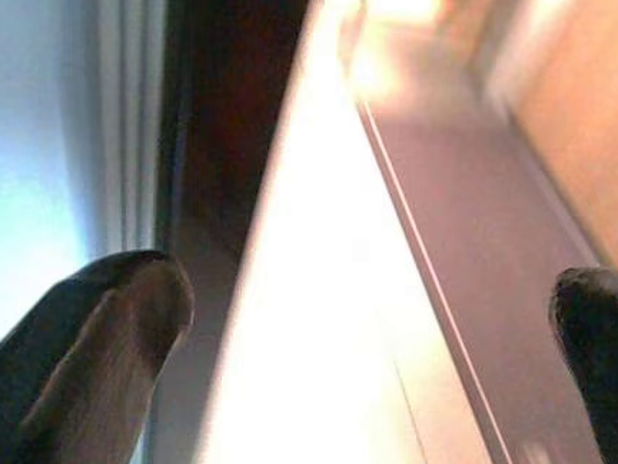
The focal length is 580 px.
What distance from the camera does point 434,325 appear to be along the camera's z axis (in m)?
0.972

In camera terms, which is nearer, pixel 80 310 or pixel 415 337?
pixel 80 310

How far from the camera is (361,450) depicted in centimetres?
84.2

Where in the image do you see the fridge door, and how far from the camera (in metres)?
[328,368], 0.906 metres

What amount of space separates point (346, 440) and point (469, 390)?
21.3 centimetres

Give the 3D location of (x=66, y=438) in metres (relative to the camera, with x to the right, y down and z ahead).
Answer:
(-0.027, 0.023, 0.064)

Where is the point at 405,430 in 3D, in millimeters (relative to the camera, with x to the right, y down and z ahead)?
(145, 298, 869)

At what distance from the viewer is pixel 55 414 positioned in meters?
0.061

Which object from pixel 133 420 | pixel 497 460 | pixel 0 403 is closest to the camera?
pixel 0 403

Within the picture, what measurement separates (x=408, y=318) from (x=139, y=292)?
92.0cm

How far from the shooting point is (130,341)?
0.264 feet

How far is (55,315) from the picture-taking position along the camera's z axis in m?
0.071

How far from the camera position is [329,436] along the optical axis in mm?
847

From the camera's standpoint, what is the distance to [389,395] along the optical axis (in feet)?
2.931

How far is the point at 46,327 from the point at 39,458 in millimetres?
16

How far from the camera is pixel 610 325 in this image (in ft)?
0.274

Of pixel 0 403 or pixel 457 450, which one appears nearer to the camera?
pixel 0 403
